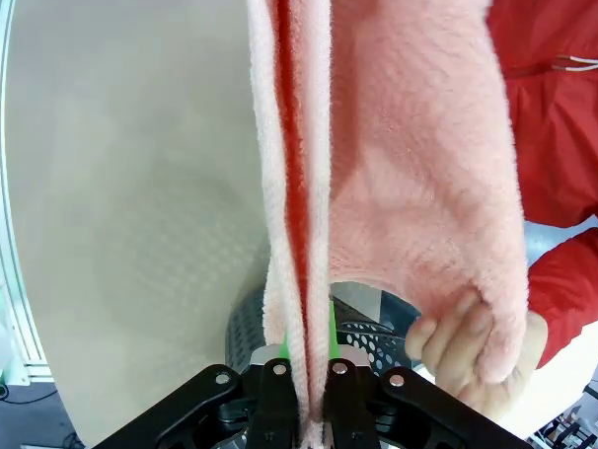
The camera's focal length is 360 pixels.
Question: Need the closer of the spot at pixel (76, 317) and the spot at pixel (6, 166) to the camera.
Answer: the spot at pixel (6, 166)

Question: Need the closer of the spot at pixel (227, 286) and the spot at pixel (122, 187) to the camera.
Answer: the spot at pixel (122, 187)

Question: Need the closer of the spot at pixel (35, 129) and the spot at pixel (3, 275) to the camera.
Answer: the spot at pixel (35, 129)

